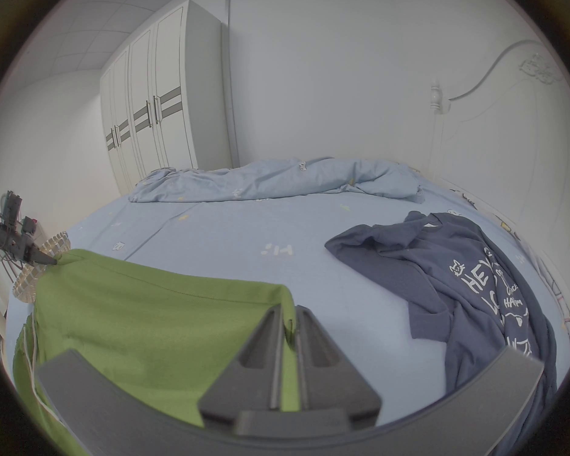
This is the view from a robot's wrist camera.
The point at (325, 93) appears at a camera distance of 102.2 cm.
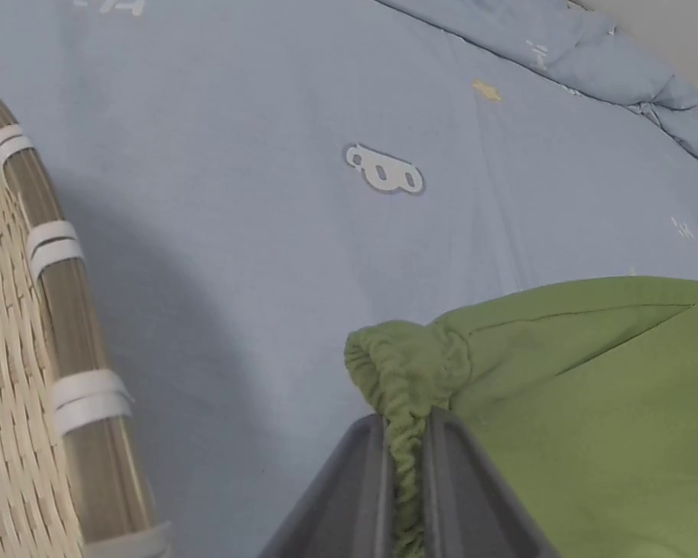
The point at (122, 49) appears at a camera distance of 19.9 cm.
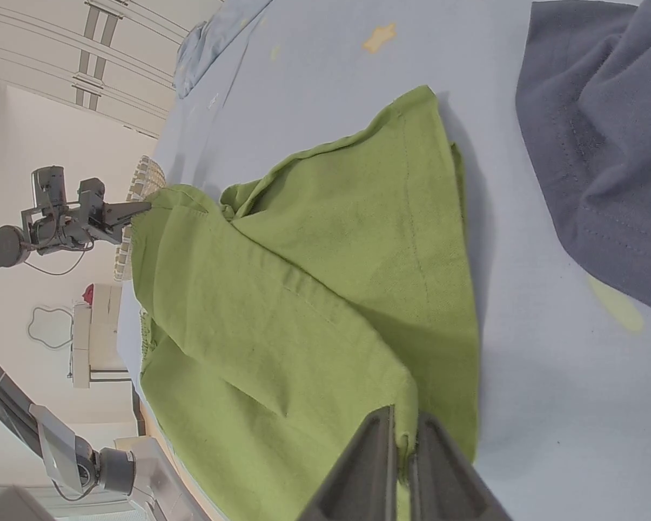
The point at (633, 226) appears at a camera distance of 5.3 cm.
